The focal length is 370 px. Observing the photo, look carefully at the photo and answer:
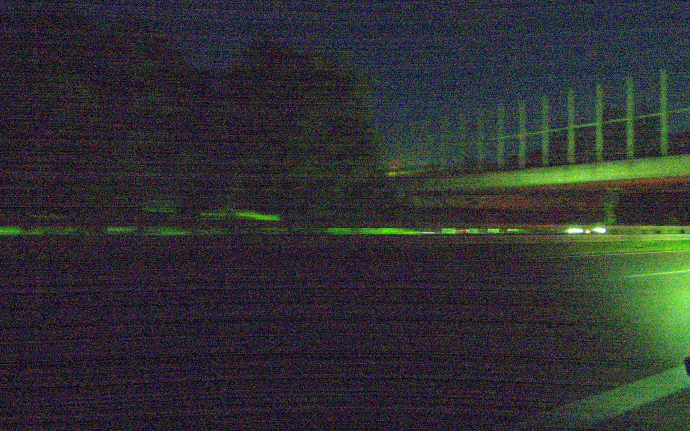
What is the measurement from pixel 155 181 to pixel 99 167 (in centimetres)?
377

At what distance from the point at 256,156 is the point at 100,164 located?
402 inches

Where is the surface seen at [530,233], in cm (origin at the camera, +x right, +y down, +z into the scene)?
(771, 71, 1533)

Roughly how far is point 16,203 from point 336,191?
74.4ft

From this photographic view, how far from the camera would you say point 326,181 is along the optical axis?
103 ft

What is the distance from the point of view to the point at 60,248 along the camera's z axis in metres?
7.92

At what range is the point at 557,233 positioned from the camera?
15.4 m

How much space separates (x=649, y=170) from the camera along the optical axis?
2751 centimetres

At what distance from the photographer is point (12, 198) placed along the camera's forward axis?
25.6 metres

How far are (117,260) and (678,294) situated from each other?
1196 centimetres

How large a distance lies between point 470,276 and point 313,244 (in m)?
4.31

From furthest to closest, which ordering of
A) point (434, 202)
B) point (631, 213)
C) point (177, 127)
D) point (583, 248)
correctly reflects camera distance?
point (631, 213)
point (434, 202)
point (177, 127)
point (583, 248)

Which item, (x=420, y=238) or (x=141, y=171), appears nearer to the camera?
(x=420, y=238)

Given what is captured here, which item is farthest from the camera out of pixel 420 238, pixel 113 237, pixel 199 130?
pixel 199 130

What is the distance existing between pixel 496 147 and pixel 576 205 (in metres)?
32.3

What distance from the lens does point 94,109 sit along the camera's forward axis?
23.3 metres

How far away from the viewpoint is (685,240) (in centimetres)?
1995

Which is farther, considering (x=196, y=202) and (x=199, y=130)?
(x=196, y=202)

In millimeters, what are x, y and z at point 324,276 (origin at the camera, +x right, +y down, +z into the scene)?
(-459, 1296, 8180)

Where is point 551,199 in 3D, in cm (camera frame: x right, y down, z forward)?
(3163, -235, 5632)

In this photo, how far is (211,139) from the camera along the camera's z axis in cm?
2546

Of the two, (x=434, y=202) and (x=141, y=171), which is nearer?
(x=141, y=171)

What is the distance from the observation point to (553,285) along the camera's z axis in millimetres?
7729
